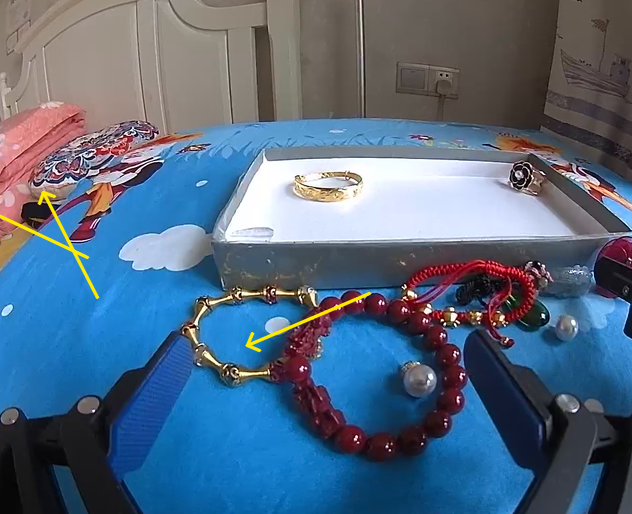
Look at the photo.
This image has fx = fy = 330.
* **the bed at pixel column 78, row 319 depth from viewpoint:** 6.4 in.
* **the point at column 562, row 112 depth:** 20.0 in.
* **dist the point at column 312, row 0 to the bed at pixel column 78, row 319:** 35.1 in.
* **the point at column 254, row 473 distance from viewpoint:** 3.9 in.
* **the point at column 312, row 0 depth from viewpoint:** 26.9 in.
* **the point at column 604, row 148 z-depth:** 17.6 in.
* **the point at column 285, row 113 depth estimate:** 32.3 in.
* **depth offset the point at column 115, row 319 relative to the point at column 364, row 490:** 2.8 in.
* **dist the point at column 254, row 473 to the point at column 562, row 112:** 30.7 in.
